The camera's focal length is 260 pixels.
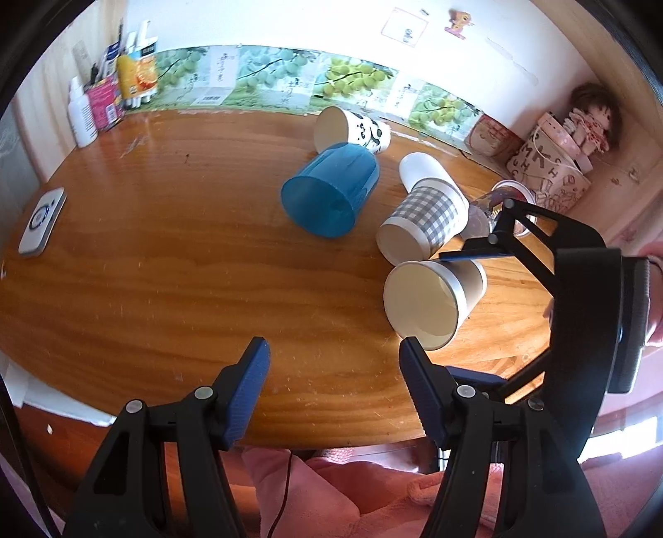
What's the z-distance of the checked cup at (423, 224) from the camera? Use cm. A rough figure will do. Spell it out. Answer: Twenty-one centimetres.
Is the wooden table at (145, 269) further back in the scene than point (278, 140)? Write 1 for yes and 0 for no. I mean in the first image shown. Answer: 0
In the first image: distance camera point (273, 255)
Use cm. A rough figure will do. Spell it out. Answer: Twenty-two centimetres.
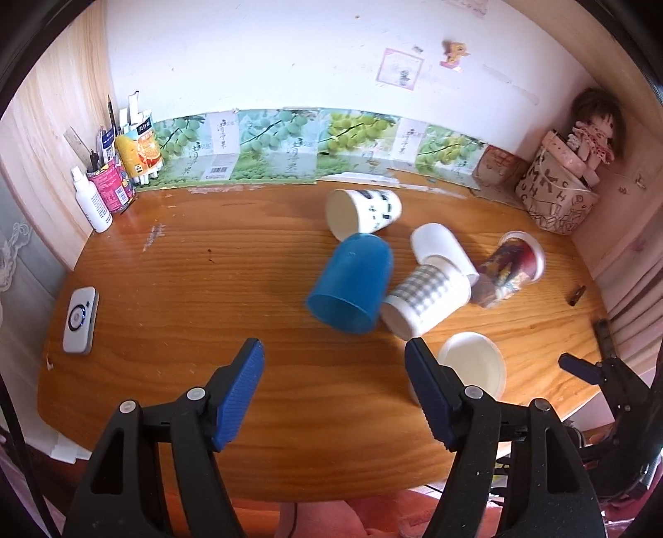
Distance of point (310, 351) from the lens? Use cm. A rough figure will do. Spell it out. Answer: Twenty-six centimetres.
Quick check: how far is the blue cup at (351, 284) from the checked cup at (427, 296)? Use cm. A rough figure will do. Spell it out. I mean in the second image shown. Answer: Eight centimetres.
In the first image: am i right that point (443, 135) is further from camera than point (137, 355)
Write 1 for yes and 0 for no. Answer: 1
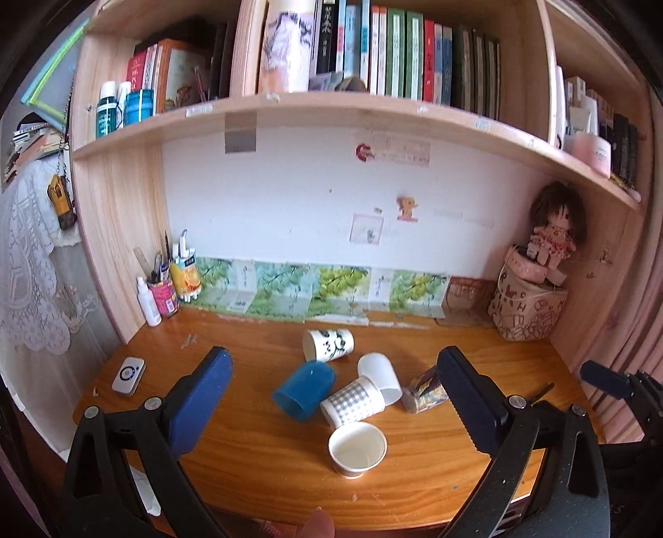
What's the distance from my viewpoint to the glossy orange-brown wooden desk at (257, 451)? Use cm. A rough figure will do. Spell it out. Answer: Thirty-one centimetres.
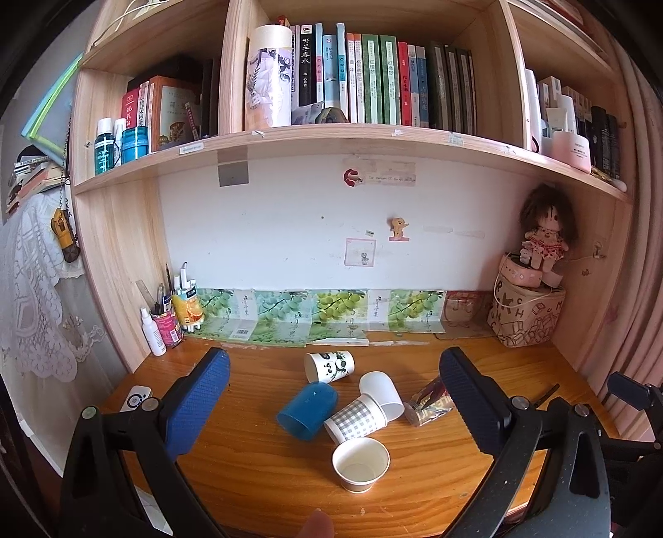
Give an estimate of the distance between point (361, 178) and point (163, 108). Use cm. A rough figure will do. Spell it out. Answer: Forty-nine centimetres.
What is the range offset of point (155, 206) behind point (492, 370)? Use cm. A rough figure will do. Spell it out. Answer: Eight centimetres.
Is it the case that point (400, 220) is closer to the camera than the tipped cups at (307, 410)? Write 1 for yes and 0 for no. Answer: 0
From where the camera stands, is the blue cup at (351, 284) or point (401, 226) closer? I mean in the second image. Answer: The blue cup at (351, 284).
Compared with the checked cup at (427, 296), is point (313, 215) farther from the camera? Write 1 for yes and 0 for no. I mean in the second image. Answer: 1
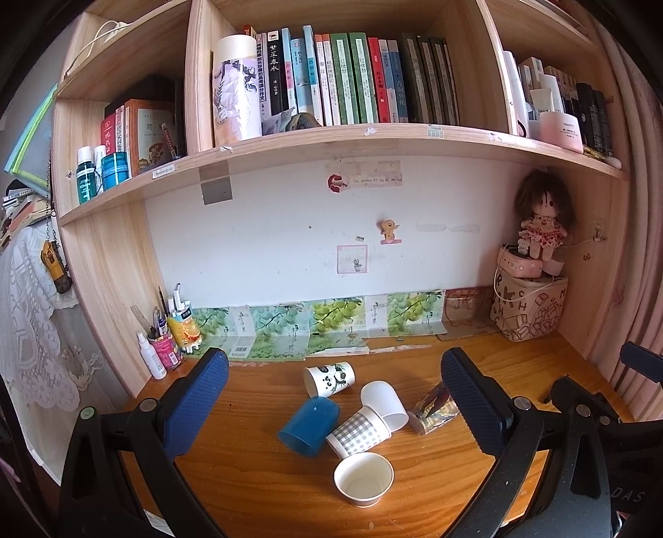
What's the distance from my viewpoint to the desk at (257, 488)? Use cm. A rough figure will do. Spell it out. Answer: Twenty-eight centimetres.
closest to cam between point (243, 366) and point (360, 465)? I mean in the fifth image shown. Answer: Point (360, 465).
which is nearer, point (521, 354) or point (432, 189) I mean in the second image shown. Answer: Point (521, 354).
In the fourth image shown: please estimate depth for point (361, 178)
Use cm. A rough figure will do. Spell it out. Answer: Fifty-five centimetres.
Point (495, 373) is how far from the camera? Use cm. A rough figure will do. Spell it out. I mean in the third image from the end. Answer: Forty-six centimetres.
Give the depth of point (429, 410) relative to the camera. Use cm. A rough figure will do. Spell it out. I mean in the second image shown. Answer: Eight centimetres.
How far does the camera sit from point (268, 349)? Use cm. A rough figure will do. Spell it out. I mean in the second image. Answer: Twenty-five centimetres.
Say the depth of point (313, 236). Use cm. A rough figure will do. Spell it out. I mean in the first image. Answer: Twenty-four centimetres.
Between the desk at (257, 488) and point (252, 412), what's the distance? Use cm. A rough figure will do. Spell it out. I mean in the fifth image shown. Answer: Seventeen centimetres.
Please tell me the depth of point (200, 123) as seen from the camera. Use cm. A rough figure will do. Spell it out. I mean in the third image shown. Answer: Twenty-nine centimetres.
